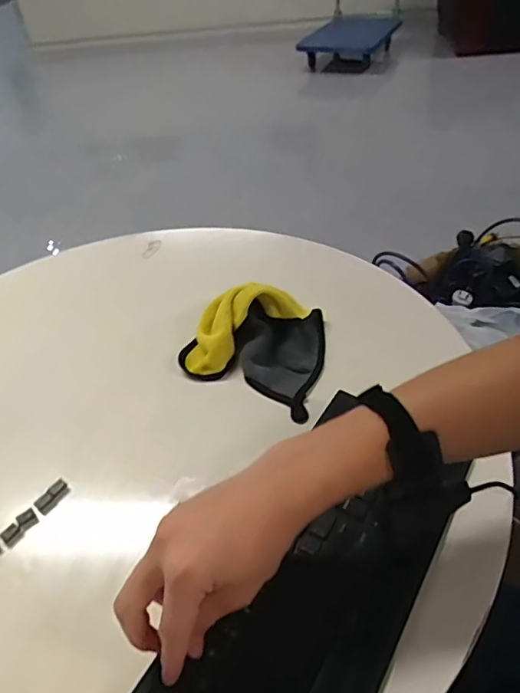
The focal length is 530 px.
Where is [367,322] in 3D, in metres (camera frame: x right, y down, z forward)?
(0.160, -0.036, 0.793)

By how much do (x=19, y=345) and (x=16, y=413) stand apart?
0.259 ft

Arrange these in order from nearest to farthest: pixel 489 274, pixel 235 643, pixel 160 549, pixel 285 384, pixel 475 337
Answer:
1. pixel 160 549
2. pixel 235 643
3. pixel 285 384
4. pixel 475 337
5. pixel 489 274

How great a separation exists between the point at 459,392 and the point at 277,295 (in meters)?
0.290

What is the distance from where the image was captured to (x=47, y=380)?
0.620 m

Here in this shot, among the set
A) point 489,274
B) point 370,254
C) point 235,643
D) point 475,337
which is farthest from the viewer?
point 370,254

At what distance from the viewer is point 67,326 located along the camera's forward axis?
0.616m

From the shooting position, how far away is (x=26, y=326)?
0.617m

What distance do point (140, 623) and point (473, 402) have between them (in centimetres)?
27.6

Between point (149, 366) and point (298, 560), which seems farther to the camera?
point (149, 366)

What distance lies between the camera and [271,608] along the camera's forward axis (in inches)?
16.19

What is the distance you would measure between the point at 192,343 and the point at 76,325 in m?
0.135

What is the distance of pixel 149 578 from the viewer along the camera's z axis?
1.173ft

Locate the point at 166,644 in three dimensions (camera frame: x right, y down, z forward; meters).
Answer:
(-0.063, 0.201, 0.361)

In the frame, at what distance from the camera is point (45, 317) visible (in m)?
0.618

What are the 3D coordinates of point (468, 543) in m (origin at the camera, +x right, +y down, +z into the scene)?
(0.180, 0.170, 0.463)

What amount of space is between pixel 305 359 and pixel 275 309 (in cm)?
6.9

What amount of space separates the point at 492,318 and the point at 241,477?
0.736 m

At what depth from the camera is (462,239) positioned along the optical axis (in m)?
1.228

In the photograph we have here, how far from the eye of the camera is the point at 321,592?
1.365 ft

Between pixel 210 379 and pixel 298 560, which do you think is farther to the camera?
pixel 210 379

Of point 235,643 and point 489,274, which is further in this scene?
point 489,274

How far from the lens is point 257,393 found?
600mm
